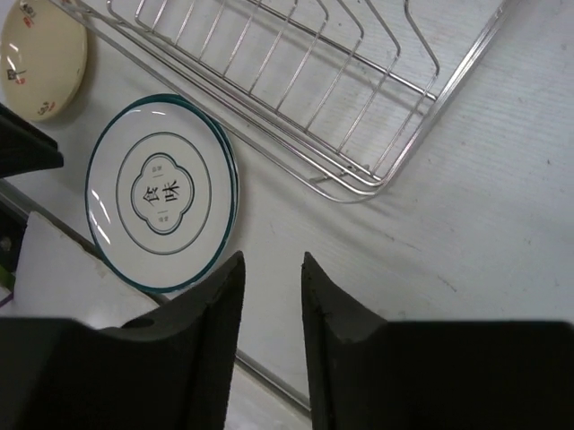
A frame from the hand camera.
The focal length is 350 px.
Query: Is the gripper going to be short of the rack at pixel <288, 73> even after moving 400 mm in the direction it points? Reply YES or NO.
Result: NO
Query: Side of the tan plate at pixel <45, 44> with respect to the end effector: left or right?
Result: I'm going with left.
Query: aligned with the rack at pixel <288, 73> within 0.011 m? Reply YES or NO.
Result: NO
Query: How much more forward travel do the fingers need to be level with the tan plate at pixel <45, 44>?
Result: That'd be 34.1 cm.
